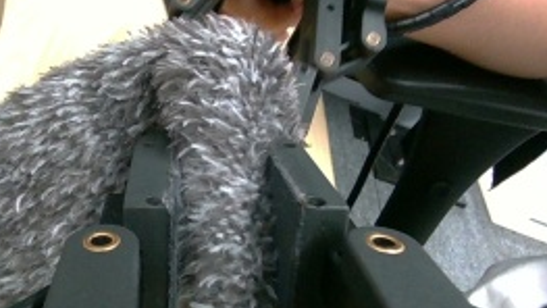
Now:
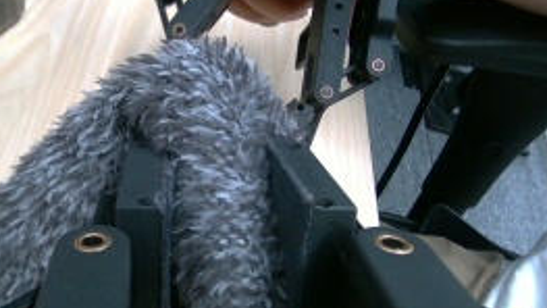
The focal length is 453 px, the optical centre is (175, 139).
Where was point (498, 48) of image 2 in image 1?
[445, 91]
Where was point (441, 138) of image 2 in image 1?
[388, 187]
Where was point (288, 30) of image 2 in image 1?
hidden
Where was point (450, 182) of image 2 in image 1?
[401, 221]
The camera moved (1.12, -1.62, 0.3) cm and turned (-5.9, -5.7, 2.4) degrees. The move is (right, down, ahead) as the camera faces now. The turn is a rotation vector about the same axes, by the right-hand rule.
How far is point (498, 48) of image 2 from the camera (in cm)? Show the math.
Same point in image 1: (445, 91)
Lens distortion: small
Corrected for the turn = (445, 91) rotated by (5.9, 5.7, -2.4) degrees = (513, 25)
Disparity in y = 25 - 48 = -23 px
Pixels from centre = 25 - 139 = -114 px
Depth = (focal length * move down - pixels from centre * move ahead) / disparity = (453 * (-1.62) - (-114) * 0.3) / (-23) = (-733.86 - (-34.2)) / (-23) = -699.66 / (-23) = 30.4 cm
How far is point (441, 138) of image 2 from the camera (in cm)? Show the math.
Same point in image 1: (388, 187)
Lens distortion: small
Corrected for the turn = (388, 187) rotated by (5.9, 5.7, -2.4) degrees = (446, 131)
Disparity in y = 131 - 138 = -7 px, too small to triangulate
Depth by eye ≈ 129.6 cm
